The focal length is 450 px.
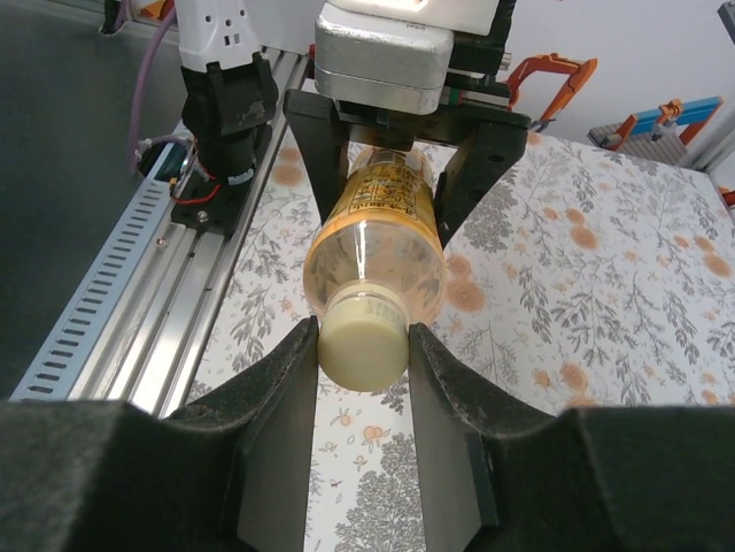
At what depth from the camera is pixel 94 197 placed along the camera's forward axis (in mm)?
498

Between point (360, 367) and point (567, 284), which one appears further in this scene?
point (567, 284)

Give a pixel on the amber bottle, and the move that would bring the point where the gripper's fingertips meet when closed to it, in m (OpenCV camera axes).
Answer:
(379,224), offset (0.005, -0.037, 0.017)

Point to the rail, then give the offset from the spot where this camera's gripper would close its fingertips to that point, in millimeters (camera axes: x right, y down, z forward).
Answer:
[126, 253], offset (-248, -40, 313)

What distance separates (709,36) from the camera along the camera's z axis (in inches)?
26.37

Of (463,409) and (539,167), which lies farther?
(539,167)

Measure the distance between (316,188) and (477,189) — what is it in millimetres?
84

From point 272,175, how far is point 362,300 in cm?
46.5

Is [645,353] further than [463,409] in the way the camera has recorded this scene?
Yes

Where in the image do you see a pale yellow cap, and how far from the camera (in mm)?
(365,340), 138 mm

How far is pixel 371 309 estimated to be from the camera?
0.140m

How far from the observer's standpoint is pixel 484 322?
1.627ft

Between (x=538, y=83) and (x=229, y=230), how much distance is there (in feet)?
1.892

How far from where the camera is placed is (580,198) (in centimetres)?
66.6

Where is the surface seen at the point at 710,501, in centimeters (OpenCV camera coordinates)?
(2.3, 1.5, 3.0)

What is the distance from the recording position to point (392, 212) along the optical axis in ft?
0.567

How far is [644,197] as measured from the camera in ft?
2.298

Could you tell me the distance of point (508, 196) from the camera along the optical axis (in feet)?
2.085

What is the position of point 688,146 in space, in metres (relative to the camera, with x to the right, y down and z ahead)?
(0.584, -0.233, 0.819)

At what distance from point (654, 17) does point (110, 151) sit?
775 millimetres
